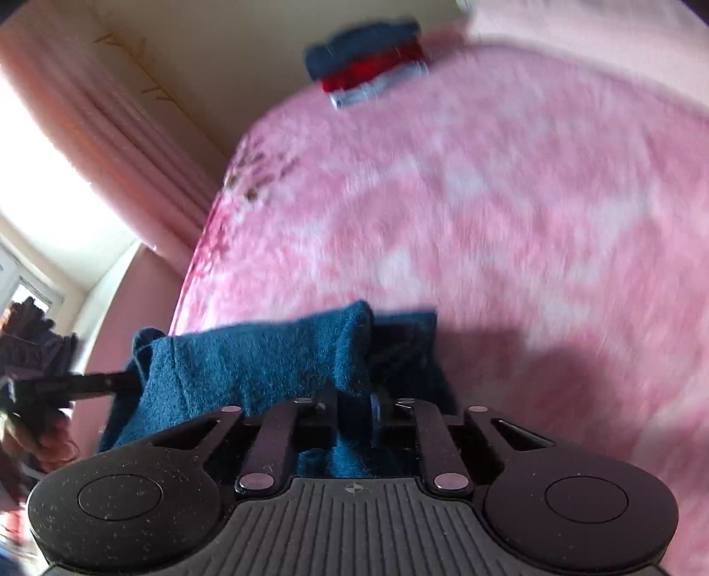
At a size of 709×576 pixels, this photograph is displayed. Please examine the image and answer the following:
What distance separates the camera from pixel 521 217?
0.754 feet

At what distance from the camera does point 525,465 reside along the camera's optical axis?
5.8 centimetres

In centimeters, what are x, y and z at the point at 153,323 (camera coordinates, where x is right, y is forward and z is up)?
(-72.7, 103.3, -6.1)

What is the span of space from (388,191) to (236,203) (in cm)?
28.7

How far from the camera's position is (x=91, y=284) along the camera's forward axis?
1.32 metres

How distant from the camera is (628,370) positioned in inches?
5.31

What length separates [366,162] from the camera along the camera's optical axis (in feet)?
1.25

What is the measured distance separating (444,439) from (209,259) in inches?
17.69

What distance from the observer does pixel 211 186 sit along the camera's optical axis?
1.32 metres

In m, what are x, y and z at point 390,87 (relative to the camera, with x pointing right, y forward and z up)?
(0.066, 0.527, 0.415)

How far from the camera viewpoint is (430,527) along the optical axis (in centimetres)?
4.5

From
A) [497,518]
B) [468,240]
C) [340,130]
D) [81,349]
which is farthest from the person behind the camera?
[81,349]

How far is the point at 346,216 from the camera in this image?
1.096 ft

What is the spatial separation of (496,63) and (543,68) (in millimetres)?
101

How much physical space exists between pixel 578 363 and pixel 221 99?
1741 mm

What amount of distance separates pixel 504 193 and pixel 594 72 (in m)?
0.31

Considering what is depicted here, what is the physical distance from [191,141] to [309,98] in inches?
37.08

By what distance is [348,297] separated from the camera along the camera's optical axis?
0.911ft

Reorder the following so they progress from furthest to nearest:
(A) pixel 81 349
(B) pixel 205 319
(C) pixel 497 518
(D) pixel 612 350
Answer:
(A) pixel 81 349 → (B) pixel 205 319 → (D) pixel 612 350 → (C) pixel 497 518

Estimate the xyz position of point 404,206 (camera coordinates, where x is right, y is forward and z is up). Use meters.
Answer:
(0.047, 0.303, 0.095)

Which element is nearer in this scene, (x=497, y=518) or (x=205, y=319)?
(x=497, y=518)

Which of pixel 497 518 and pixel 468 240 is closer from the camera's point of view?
pixel 497 518

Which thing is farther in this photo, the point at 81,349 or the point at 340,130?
the point at 81,349
